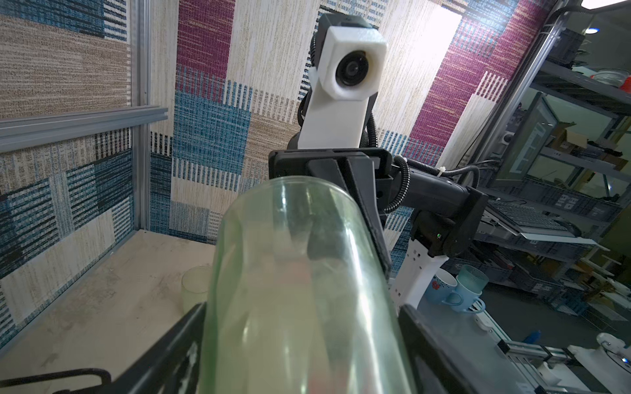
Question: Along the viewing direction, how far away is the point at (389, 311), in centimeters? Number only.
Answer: 7.8

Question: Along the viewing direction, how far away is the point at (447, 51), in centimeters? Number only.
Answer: 59.6

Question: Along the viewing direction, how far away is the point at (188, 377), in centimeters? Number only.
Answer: 6.9

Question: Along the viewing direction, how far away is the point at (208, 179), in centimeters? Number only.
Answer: 72.0

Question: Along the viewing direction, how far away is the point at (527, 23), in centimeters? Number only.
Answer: 58.2

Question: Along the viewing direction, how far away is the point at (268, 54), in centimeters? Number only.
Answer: 58.3

